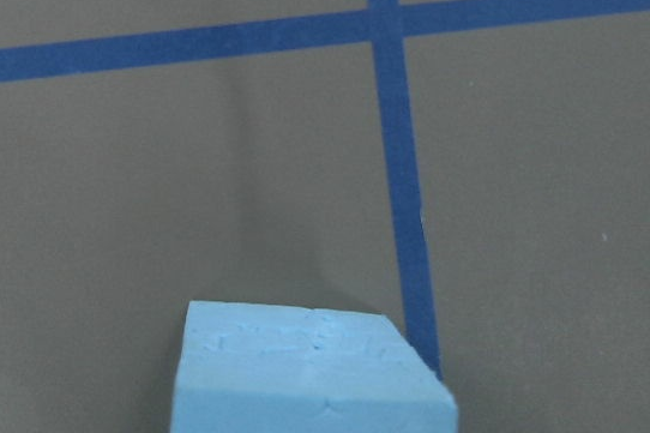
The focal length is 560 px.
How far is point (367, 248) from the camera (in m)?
0.18
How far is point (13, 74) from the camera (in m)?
0.17
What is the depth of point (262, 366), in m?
0.13
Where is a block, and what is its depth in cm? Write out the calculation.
Location: (262, 367)
Opposite edges: (179, 367), (426, 367)
Apparent size = 426 - 179 = 247 px
True size ≈ 6.0 cm
Distance from the camera = focal length × true size / apparent size = 560 × 6.0 / 247 = 13.6 cm
